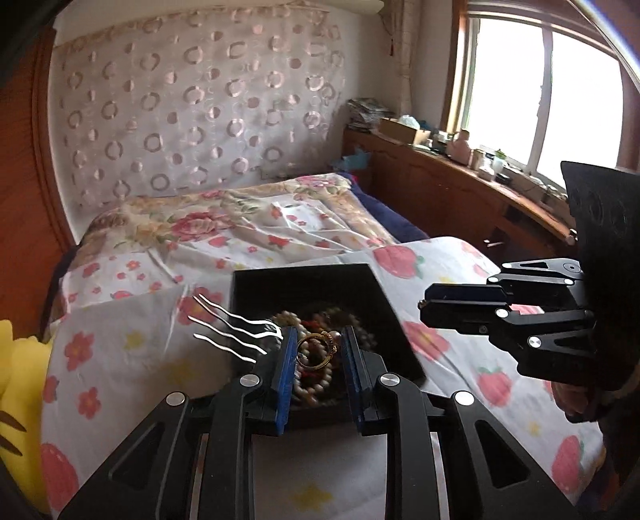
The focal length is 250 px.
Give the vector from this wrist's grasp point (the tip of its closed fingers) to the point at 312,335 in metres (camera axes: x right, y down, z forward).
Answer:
(-0.006, 0.017, 0.067)

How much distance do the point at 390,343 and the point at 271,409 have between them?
137 millimetres

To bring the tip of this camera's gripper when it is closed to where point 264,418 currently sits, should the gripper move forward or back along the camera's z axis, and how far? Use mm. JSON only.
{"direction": "back", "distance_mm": 65}

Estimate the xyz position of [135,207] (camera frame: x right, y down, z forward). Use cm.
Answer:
(-87.1, -30.8, 89.7)

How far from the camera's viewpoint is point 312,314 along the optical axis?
22.8cm

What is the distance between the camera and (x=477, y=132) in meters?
1.389

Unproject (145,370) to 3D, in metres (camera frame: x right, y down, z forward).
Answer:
(-0.162, 0.091, 0.173)

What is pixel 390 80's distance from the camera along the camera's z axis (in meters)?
1.619

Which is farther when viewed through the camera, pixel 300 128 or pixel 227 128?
pixel 300 128

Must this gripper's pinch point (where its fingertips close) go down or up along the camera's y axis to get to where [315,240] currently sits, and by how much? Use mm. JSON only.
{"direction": "up", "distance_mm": 142}

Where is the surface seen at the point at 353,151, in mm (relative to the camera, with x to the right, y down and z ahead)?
(287, -1045, 1928)

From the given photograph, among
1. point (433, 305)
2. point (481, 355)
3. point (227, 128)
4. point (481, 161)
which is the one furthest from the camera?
point (227, 128)

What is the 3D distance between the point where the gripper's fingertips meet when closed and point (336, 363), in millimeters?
65

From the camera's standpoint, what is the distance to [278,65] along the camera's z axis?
4.380 feet

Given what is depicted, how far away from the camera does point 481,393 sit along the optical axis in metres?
0.183

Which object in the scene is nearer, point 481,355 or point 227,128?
point 481,355

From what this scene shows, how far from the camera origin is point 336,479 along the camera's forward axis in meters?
0.129

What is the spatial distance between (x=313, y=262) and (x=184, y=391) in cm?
21.9

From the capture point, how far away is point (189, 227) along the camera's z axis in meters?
0.865

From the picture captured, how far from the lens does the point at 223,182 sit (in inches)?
69.61

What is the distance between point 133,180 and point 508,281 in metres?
2.078

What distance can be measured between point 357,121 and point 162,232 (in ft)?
5.918

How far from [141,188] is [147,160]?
230 mm

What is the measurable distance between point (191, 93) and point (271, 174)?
3.194ft

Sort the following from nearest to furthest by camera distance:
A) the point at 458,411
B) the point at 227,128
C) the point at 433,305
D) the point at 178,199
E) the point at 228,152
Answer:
1. the point at 458,411
2. the point at 433,305
3. the point at 178,199
4. the point at 227,128
5. the point at 228,152

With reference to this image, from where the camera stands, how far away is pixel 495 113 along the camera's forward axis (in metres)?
1.174
